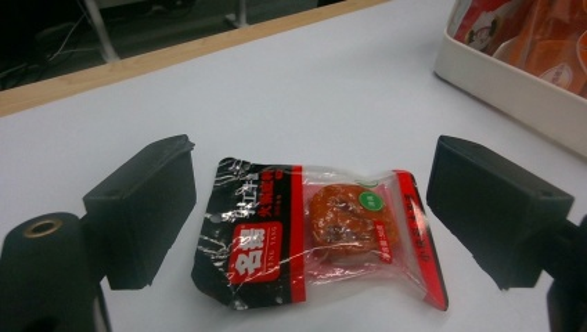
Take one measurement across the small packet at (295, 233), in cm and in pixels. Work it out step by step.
True size ≈ 15.2 cm
Endpoints: (201, 233), (429, 233)
Size in the image = 429 - 201 = 228 px
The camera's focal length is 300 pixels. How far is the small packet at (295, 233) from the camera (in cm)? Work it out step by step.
Distance = focal length · true size / size in the image = 300 · 15.2 / 228 = 20.0 cm
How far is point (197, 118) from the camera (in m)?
0.282
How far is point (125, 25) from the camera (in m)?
1.757
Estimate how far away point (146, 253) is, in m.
0.070
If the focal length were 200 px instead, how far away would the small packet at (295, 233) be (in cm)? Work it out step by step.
Distance = focal length · true size / size in the image = 200 · 15.2 / 228 = 13.3 cm
